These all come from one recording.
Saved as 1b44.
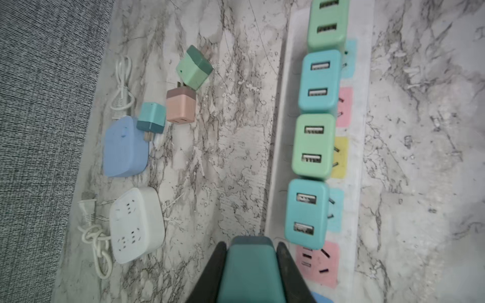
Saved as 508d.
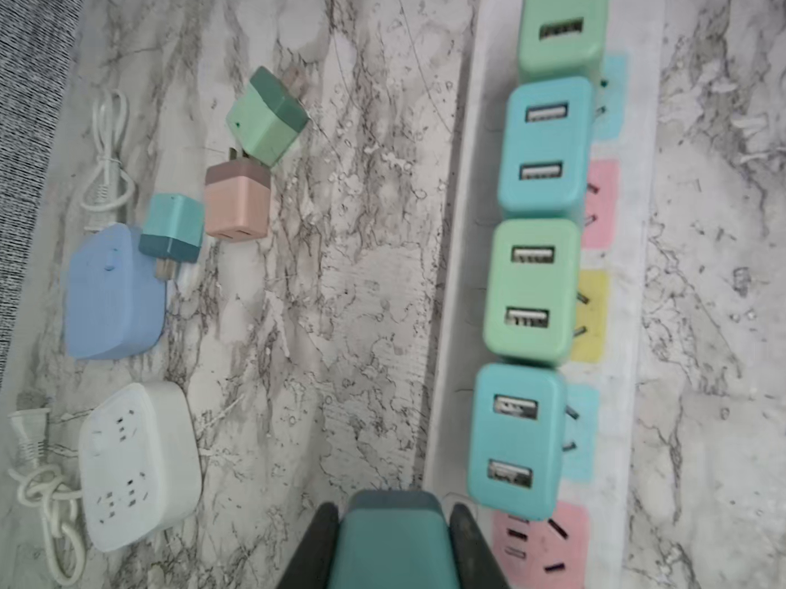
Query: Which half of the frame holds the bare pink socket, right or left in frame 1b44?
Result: Right
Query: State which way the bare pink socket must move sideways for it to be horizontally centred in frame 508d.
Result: Left
